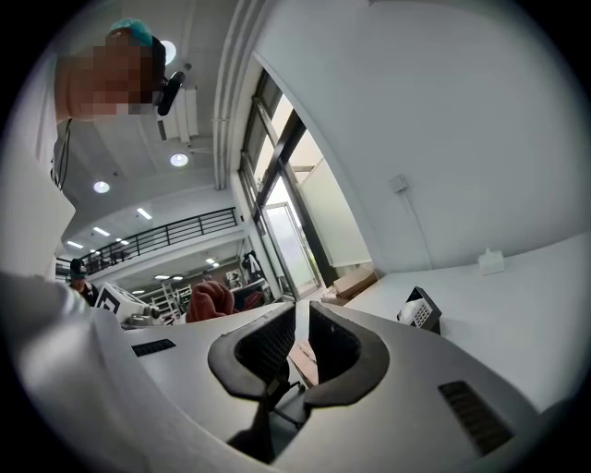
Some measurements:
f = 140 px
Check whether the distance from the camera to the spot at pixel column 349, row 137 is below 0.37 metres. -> Nope.
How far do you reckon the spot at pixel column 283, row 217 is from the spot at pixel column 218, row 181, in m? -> 3.580 metres.
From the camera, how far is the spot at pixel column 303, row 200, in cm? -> 197.1 centimetres.
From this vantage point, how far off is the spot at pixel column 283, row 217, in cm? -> 345.1 centimetres.
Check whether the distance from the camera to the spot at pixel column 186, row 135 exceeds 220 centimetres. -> Yep.
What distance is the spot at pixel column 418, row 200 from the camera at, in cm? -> 58.5 centimetres.
